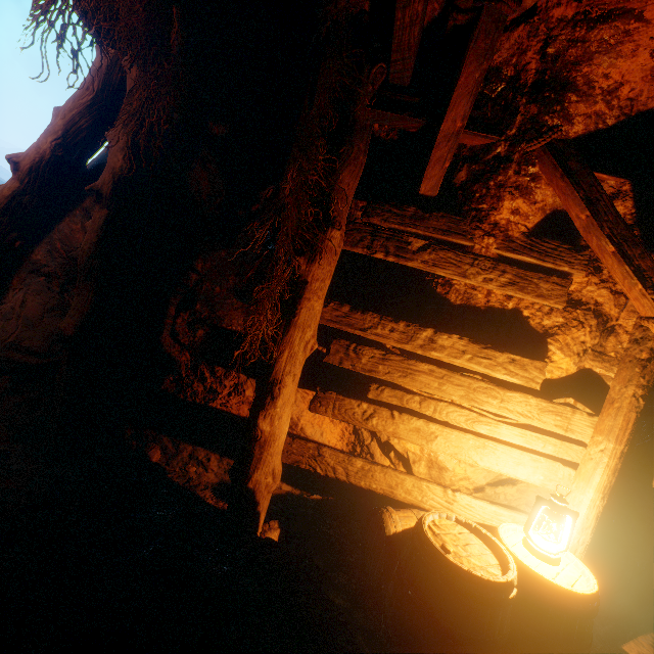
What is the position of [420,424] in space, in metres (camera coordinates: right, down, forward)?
(0.83, 0.87, 2.90)

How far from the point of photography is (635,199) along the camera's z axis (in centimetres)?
245

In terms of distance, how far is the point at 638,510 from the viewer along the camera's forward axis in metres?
3.10

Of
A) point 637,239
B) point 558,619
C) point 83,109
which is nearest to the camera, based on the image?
point 558,619

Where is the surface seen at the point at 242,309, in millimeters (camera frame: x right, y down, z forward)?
(-875, -186, 3395)

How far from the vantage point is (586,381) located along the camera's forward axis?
297 cm

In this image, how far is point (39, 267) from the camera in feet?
11.2

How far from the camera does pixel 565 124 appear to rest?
2.20 meters

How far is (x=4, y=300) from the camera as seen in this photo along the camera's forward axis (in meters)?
3.54

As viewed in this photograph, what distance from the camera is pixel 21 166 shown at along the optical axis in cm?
312

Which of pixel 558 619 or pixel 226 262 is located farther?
pixel 226 262

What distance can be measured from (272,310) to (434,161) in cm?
173

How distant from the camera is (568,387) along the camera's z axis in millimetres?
2990

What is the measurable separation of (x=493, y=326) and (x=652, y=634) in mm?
3598

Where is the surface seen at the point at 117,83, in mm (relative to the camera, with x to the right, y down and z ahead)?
(-2001, -2322, 3115)

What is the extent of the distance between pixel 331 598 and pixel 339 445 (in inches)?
53.4

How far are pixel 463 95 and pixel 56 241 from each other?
157 inches

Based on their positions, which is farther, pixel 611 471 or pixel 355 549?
pixel 355 549

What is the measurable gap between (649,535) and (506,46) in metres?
4.39

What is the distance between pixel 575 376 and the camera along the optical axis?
296 centimetres

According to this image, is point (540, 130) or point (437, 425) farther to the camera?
point (437, 425)

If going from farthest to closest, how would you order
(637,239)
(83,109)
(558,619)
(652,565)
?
(652,565)
(83,109)
(637,239)
(558,619)

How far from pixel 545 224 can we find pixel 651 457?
2319mm
